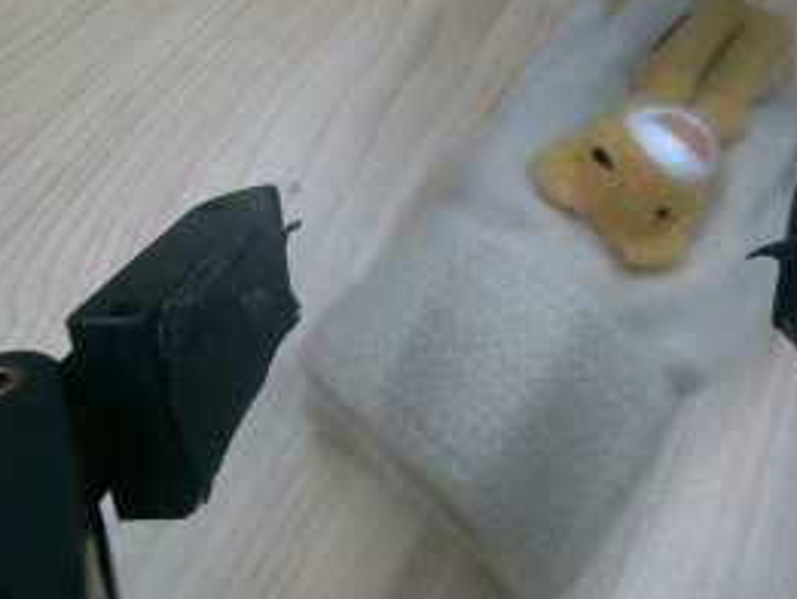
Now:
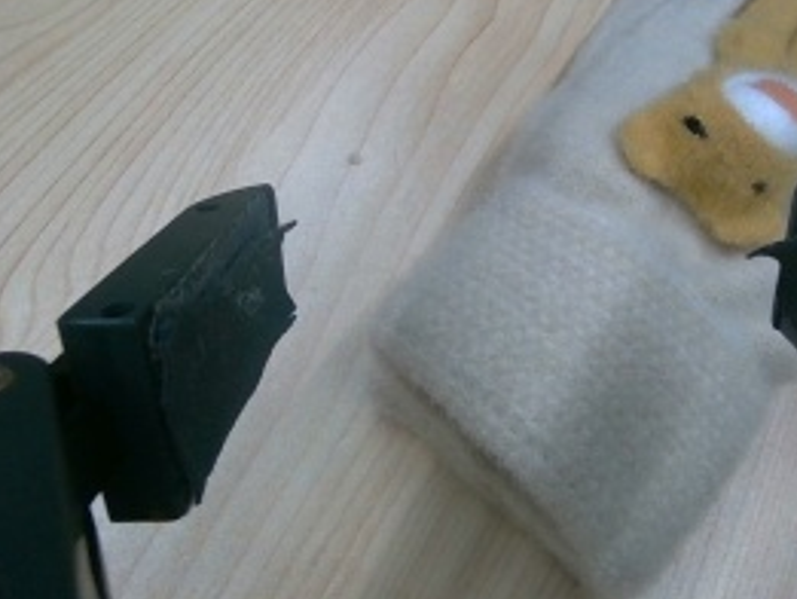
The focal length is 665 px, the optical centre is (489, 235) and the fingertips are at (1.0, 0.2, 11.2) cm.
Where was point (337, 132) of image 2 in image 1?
[280, 162]
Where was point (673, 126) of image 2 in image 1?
[583, 158]
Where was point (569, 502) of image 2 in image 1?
[485, 509]
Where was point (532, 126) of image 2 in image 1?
[458, 157]
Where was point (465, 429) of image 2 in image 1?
[390, 444]
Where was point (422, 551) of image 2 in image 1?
[358, 561]
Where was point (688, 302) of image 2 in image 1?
[596, 321]
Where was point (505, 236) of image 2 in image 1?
[427, 263]
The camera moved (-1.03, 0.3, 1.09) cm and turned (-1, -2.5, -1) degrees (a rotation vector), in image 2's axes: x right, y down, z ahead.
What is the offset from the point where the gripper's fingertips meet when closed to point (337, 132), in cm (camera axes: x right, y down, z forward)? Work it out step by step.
In image 1: (280, 162)
Lens distortion: small
Corrected for the turn = (280, 162) rotated by (1, 2.5, 1) degrees = (312, 148)
Parallax in x = 312 - 337 = -25 px
Pixels from centre = 312 - 489 = -177 px
Depth = (focal length * move right - pixels from centre * move ahead) / parallax = (665 * (-1.03) - (-177) * 1.09) / (-25) = (-684.95 - (-192.93)) / (-25) = -492.02 / (-25) = 19.7 cm
Right of the camera = (x - centre x) * depth / focal length = (337 - 489) * 19.7 / 665 = -4.5 cm
Down from the camera = (y - centre y) * depth / focal length = (132 - 235) * 19.7 / 665 = -3.1 cm
Offset = (right, down, depth) - fingertips = (-4.5, -3.1, 19.7) - (1.0, 0.2, 11.2) = (-5.5, -3.3, 8.5) cm
Between the fingers? no
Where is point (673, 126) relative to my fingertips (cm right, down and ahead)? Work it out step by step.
In image 1: (583, 158)
Lens distortion: small
Corrected for the turn = (583, 158) rotated by (1, 2.5, 1) degrees = (614, 148)
Parallax in x = 614 - 673 = -59 px
Pixels from centre = 614 - 489 = 125 px
Depth = (focal length * move right - pixels from centre * move ahead) / parallax = (665 * (-1.03) - 125 * 1.09) / (-59) = (-684.95 - 136.25) / (-59) = -821.2 / (-59) = 13.9 cm
Right of the camera = (x - centre x) * depth / focal length = (673 - 489) * 13.9 / 665 = 3.8 cm
Down from the camera = (y - centre y) * depth / focal length = (126 - 235) * 13.9 / 665 = -2.3 cm
Offset = (right, down, depth) - fingertips = (3.8, -2.3, 13.9) - (1.0, 0.2, 11.2) = (2.8, -2.5, 2.7) cm
Between the fingers? no
